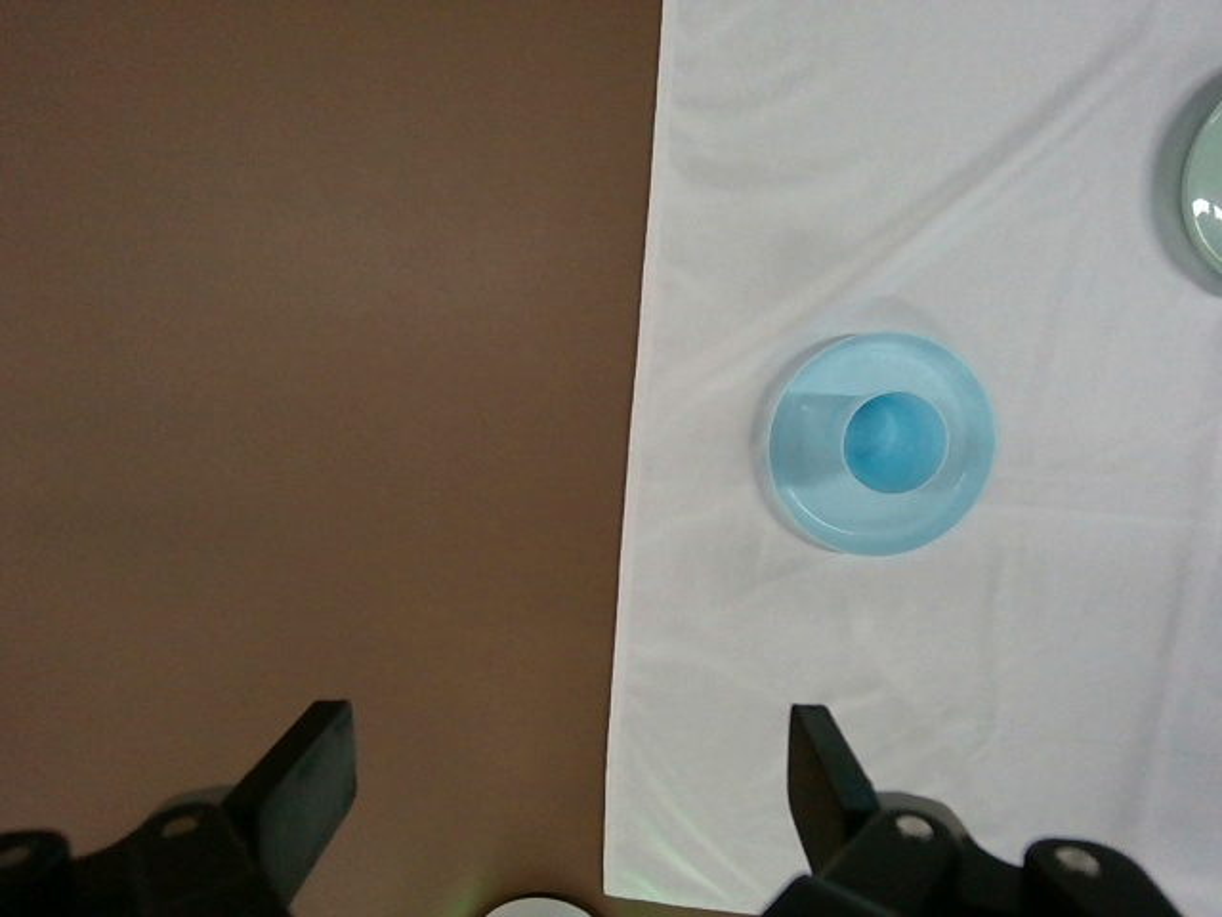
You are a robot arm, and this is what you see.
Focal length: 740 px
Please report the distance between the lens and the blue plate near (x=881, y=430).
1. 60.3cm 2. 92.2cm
1
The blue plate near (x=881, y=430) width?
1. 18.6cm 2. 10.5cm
1
